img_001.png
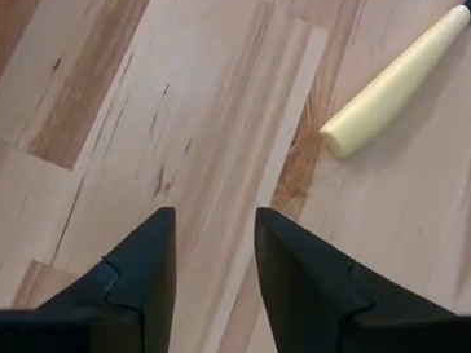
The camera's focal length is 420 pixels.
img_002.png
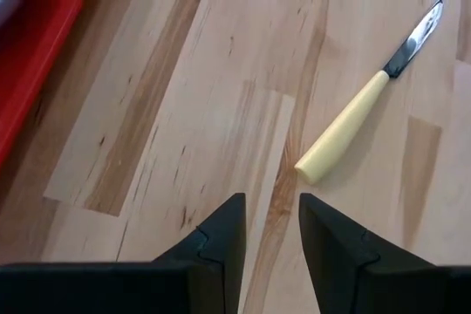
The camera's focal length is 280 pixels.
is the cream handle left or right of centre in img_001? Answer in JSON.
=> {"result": "right"}
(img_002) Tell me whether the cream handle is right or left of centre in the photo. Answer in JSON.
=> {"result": "right"}
